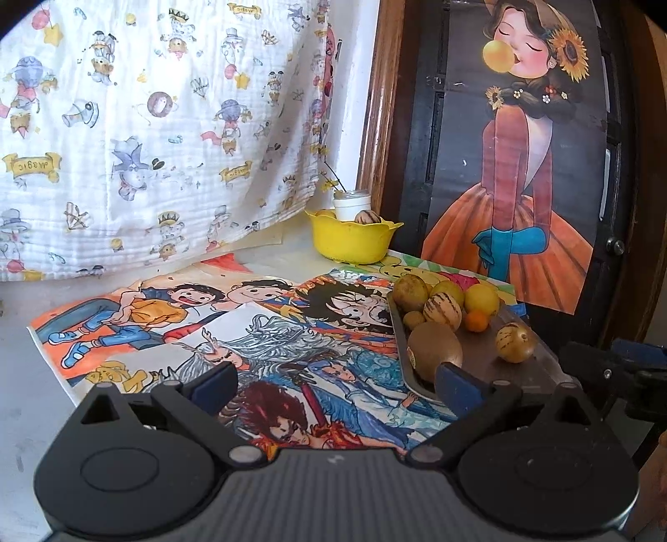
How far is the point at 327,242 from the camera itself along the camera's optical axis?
63.9cm

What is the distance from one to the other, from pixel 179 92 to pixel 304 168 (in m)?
0.36

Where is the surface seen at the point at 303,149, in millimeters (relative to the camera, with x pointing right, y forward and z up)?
(-68, 597, 291)

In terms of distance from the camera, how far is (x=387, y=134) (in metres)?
0.72

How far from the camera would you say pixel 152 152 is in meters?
0.29

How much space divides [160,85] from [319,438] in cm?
39.9

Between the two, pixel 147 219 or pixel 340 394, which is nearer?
pixel 340 394

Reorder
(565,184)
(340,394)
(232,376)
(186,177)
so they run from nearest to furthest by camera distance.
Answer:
(232,376) → (340,394) → (186,177) → (565,184)

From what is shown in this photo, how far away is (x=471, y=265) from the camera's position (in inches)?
36.55

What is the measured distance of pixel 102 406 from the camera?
70mm

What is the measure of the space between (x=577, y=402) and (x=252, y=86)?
50.8 centimetres

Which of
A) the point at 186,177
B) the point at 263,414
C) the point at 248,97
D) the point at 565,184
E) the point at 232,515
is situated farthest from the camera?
the point at 565,184

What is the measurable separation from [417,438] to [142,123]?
1.356ft

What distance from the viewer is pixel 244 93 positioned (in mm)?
379

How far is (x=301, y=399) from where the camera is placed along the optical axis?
212mm

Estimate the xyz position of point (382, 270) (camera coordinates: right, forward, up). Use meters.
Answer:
(0.101, 0.661, 0.039)

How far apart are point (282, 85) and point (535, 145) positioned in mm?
789

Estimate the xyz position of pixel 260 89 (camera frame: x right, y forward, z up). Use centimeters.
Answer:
(-11.9, 40.0, 31.3)

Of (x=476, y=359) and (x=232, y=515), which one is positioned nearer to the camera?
(x=232, y=515)

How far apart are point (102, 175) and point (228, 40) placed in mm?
266

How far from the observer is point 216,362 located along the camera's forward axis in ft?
0.83

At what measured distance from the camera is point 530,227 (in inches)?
32.37

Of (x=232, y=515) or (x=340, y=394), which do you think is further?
(x=340, y=394)
